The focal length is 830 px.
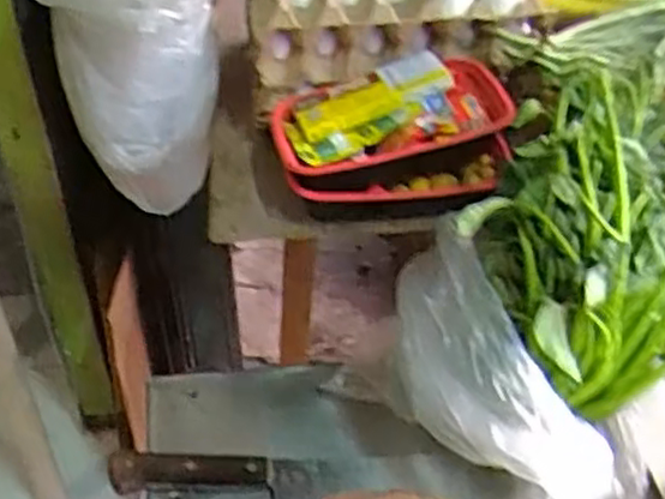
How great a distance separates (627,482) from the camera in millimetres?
660

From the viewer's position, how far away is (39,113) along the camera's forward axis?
1.08m

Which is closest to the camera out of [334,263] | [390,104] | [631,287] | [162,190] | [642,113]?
[631,287]

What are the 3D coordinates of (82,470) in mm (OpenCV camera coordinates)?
(-438, 388, 1405)

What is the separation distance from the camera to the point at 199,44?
0.81 metres

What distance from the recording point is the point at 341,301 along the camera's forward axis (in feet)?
6.13

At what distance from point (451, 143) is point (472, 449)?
0.902ft

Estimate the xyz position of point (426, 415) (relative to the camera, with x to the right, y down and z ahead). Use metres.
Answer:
(0.076, 0.135, 0.674)

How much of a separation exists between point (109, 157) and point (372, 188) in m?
0.32

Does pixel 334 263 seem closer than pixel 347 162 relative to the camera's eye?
No

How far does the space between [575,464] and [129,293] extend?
75.8cm

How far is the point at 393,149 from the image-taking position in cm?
74.5

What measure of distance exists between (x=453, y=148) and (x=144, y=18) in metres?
0.30

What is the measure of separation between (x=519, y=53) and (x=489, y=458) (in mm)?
420

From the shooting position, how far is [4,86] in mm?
1049

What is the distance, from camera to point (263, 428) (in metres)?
0.78

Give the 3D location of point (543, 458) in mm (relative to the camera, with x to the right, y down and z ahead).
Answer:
(148, 148, 592)

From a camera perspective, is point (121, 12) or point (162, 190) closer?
point (121, 12)

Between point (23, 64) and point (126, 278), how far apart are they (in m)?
0.33

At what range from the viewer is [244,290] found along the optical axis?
191.4cm

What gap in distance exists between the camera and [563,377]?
63.4cm

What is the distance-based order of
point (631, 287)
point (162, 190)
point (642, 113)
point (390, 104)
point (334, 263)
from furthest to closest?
point (334, 263) > point (162, 190) > point (390, 104) > point (642, 113) > point (631, 287)

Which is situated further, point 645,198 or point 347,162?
point 347,162
